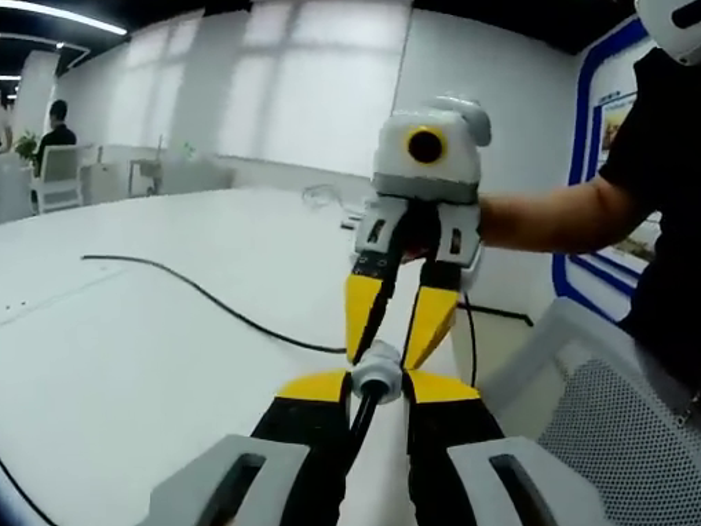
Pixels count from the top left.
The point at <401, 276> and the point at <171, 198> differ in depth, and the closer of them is the point at <401, 276>.
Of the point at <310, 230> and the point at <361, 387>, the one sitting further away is the point at <310, 230>.
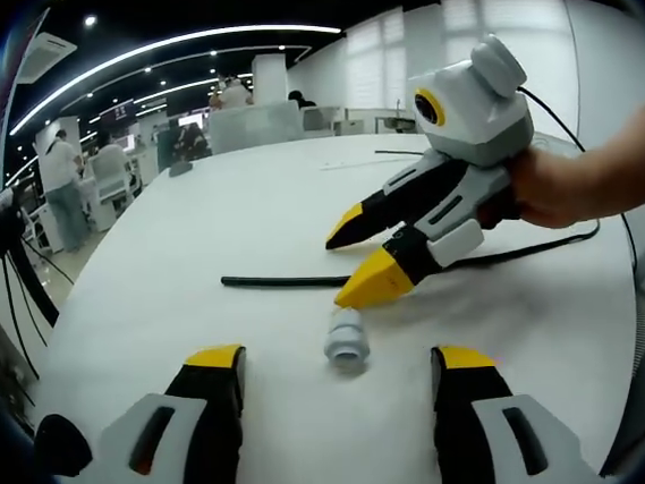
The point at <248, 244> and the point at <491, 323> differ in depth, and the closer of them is the point at <491, 323>.
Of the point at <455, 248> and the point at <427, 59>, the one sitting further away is the point at <427, 59>.
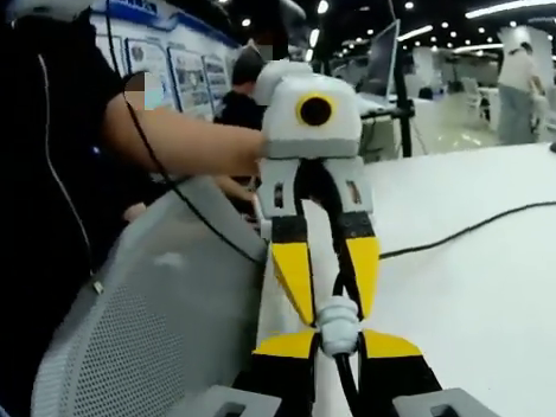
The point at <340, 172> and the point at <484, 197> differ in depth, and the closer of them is the point at <340, 172>.
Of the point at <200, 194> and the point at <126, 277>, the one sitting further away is the point at <200, 194>.
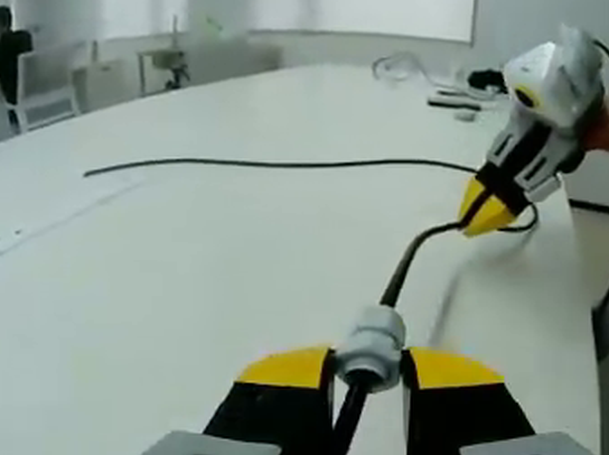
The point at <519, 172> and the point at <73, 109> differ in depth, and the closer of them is the point at <519, 172>.
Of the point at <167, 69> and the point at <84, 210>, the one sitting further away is the point at <167, 69>.
